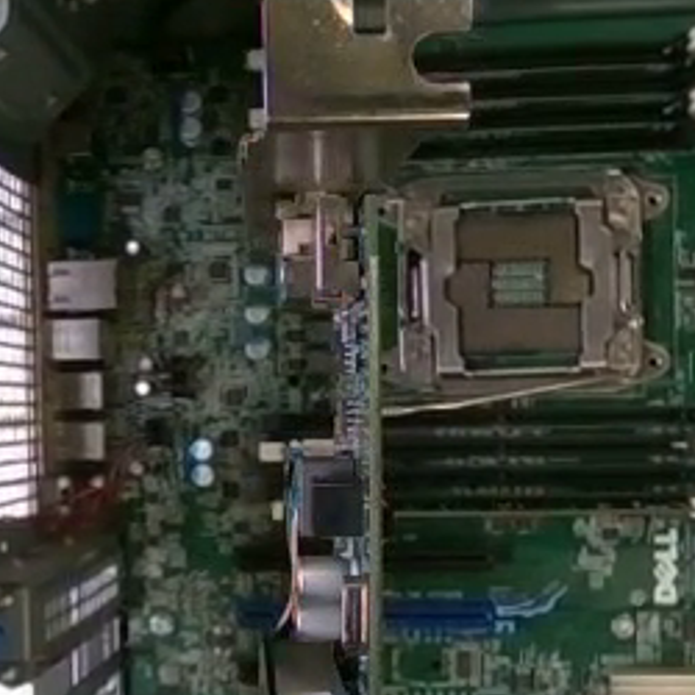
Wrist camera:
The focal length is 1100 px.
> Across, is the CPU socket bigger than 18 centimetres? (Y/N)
N
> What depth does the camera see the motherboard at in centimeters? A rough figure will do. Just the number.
38
